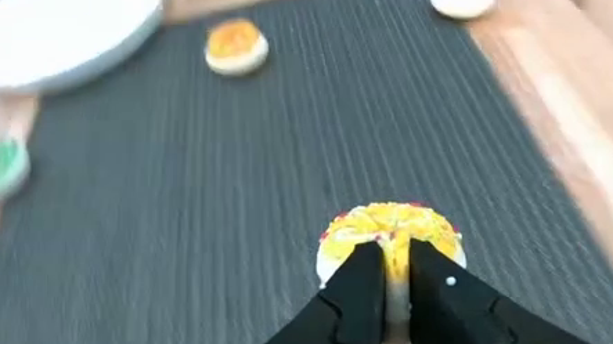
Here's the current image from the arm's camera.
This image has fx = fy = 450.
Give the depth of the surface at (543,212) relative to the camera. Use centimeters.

23.7

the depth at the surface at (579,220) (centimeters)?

23.0

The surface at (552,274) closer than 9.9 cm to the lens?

No

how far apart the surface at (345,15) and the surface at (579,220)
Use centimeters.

25.4

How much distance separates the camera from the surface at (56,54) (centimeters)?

42.7

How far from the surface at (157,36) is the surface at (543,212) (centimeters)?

35.8

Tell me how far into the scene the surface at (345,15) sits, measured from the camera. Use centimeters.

38.9

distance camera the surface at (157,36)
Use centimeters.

42.4

